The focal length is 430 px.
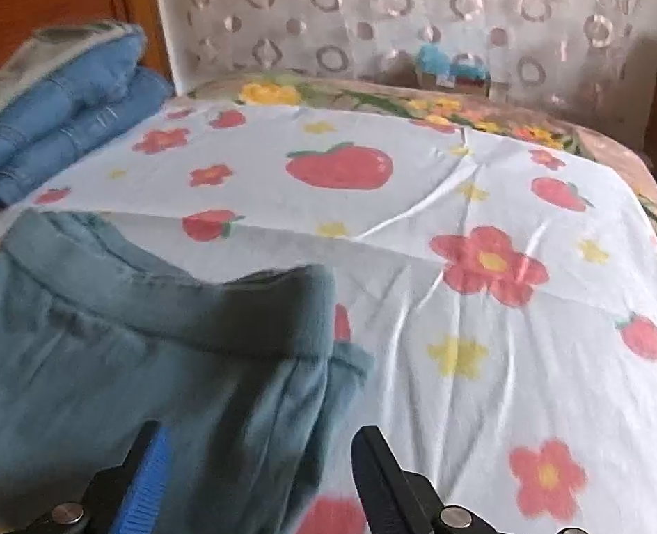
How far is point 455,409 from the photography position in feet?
0.518

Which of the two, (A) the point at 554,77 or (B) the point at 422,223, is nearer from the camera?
(B) the point at 422,223

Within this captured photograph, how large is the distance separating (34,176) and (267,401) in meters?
0.313

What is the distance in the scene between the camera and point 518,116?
3.924 feet

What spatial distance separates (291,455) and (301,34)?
2.121 meters

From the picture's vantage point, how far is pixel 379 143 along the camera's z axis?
34.6 cm

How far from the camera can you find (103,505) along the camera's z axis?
0.220ft

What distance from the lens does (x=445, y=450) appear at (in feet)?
0.472

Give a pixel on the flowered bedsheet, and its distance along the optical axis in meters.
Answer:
[516,389], 0.164 meters

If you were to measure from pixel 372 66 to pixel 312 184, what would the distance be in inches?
73.24

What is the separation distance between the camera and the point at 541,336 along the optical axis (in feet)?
0.612

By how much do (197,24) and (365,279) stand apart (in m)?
2.247

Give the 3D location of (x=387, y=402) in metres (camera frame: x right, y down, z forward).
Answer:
(0.024, 0.052, 0.160)

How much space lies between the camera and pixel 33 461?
0.121 meters

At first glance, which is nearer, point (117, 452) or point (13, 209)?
point (117, 452)

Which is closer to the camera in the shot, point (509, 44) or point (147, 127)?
point (147, 127)

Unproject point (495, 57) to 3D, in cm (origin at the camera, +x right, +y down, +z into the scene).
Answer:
(78.6, -96.3, 169.6)

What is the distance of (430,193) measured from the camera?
28.2 cm
